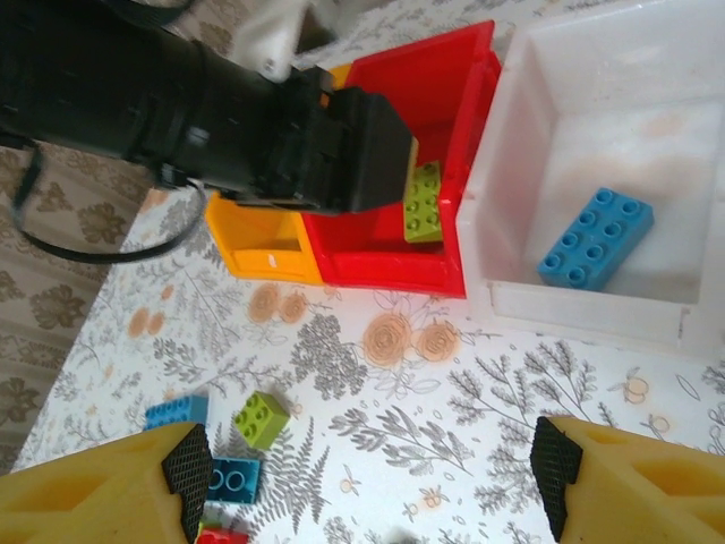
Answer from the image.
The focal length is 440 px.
**Out of the point at (560, 502) and the point at (366, 473), which one is the farther away?**
the point at (366, 473)

**Depth estimate for the point at (664, 294), please.**
239mm

**Is it the point at (184, 270) or the point at (623, 405) that's closer to the camera?**
the point at (623, 405)

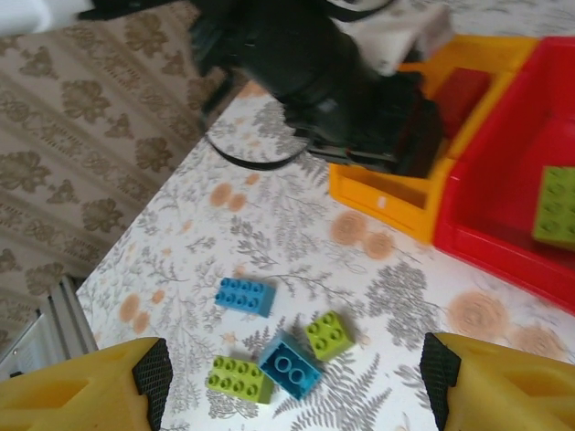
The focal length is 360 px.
**Out of the point at (43, 45) and the point at (466, 142), which one is the farther away?**
the point at (43, 45)

**Depth estimate for the point at (254, 375), please.**
327mm

**Is it the point at (97, 168) or the point at (387, 37) that's closer to the camera?**
the point at (387, 37)

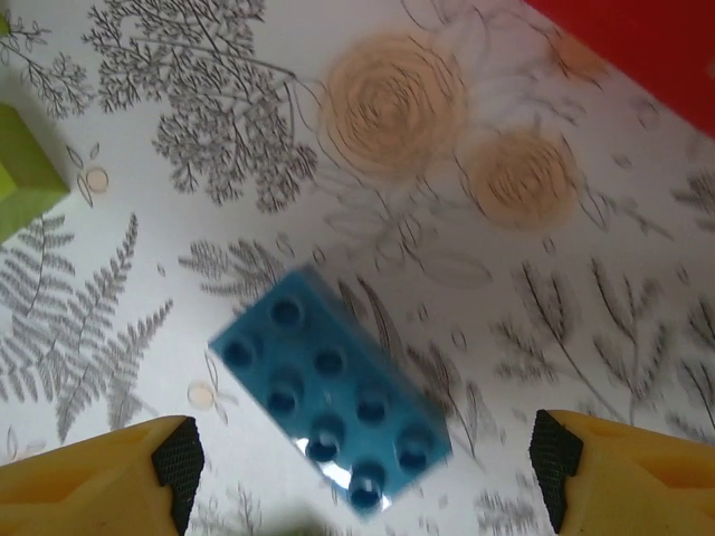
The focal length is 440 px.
**Out of the point at (604, 39) and the point at (35, 99), which one is the farther away?**
the point at (35, 99)

**Depth estimate for the point at (658, 54), please.**
89mm

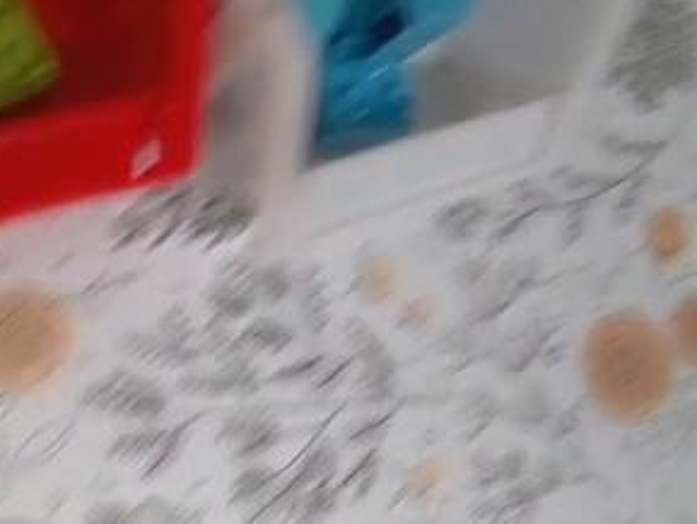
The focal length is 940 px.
**Out of the point at (97, 80) and the point at (394, 112), which one is the farther away?**
the point at (394, 112)

**Depth estimate for the point at (136, 348), please.**
274mm

